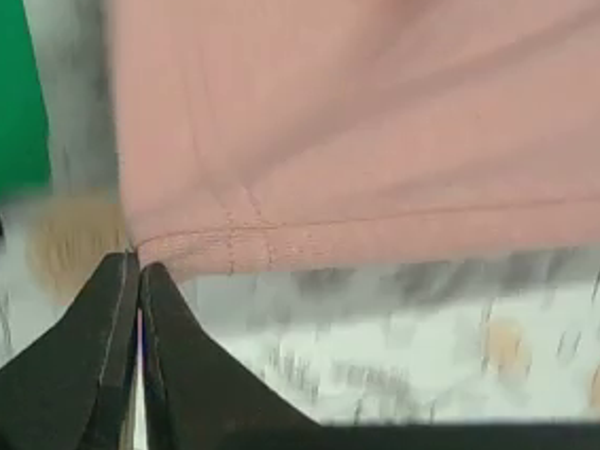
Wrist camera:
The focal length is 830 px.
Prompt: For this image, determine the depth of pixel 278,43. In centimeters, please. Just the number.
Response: 26.9

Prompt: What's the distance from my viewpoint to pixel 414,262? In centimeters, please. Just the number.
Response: 26.9

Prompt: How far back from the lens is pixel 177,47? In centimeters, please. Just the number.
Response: 25.7

